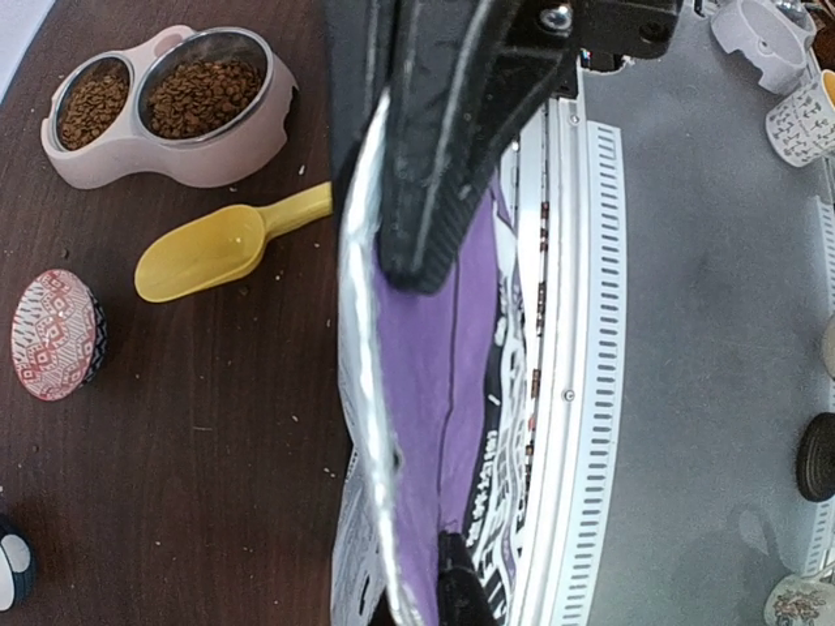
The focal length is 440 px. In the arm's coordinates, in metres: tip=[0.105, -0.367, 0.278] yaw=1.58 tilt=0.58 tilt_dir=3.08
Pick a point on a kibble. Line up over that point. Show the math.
Kibble: pixel (204, 94)
Where the gripper would land: (418, 438)
Gap right in the picture: about -0.194 m
Gap up in the picture: about 0.288 m
Picture right, in the arm's axes = (cos(yaw), sin(yaw)) = (cos(1.58), sin(1.58)) = (-0.009, 1.000)
Picture up, in the arm's axes = (-sin(yaw), cos(yaw)) = (-1.000, -0.009)
Move = gap right * picture right + gap up * picture up = -0.194 * (-0.009, 1.000) + 0.288 * (-1.000, -0.009) = (-0.286, -0.197) m
New position = tip + move = (0.105, -0.367) + (-0.286, -0.197) = (-0.181, -0.564) m
Length of the move = sqrt((-0.286)^2 + (-0.197)^2) = 0.347 m
Lined up already (within 0.02 m)? 0.347 >= 0.02, so no
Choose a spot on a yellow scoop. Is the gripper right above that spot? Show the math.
Yellow scoop: pixel (213, 251)
Where the gripper would land: (418, 438)
Gap right in the picture: about -0.170 m
Gap up in the picture: about 0.148 m
Picture right, in the arm's axes = (cos(yaw), sin(yaw)) = (cos(1.58), sin(1.58)) = (-0.009, 1.000)
Picture up, in the arm's axes = (-sin(yaw), cos(yaw)) = (-1.000, -0.009)
Move = gap right * picture right + gap up * picture up = -0.170 * (-0.009, 1.000) + 0.148 * (-1.000, -0.009) = (-0.146, -0.171) m
New position = tip + move = (0.105, -0.367) + (-0.146, -0.171) = (-0.041, -0.538) m
Length of the move = sqrt((-0.146)^2 + (-0.171)^2) = 0.225 m
Lined up (within 0.02 m)? 0.225 >= 0.02, so no
